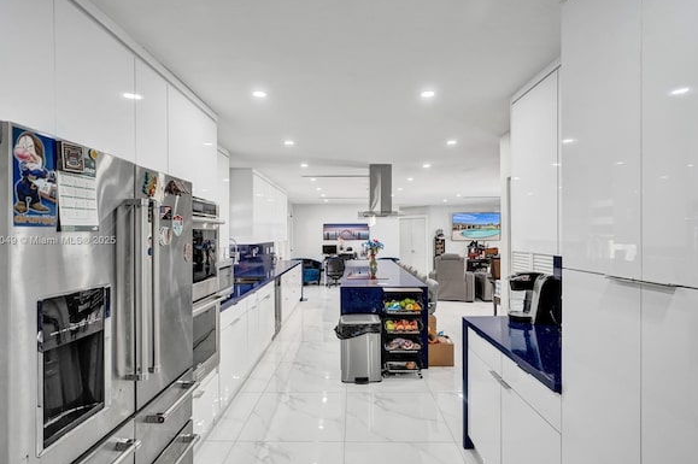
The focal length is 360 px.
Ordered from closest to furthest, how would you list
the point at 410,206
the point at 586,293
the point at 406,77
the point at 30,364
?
the point at 30,364
the point at 586,293
the point at 406,77
the point at 410,206

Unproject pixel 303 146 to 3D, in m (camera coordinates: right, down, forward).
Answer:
(-0.56, -1.04, 4.36)

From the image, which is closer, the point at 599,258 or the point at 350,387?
the point at 599,258

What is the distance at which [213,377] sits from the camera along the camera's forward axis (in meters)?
2.64

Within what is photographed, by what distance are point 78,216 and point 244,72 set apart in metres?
1.67

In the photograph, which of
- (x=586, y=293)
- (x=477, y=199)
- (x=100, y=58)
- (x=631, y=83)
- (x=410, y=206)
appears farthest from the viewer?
(x=410, y=206)

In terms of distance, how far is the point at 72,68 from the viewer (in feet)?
5.00

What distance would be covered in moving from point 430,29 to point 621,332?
1639 mm

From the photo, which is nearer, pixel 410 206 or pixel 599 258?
pixel 599 258

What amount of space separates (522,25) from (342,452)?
9.24 feet

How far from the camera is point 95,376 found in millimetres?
1121

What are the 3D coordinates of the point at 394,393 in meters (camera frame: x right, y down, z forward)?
(0.44, 1.56, 3.40)

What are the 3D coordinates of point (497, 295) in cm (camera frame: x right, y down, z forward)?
(174, 75, 416)

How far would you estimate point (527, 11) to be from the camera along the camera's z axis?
1.76m

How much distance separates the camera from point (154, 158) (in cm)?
217

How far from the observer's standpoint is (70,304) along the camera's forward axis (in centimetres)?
102

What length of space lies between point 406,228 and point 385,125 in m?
9.30

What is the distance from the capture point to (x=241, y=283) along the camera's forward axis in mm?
4407

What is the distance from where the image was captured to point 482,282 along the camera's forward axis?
327 inches

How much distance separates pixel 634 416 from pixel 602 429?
6.6 inches

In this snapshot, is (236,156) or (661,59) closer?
(661,59)

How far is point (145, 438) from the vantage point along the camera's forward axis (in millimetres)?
1352

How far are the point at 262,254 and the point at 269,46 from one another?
4.47 m
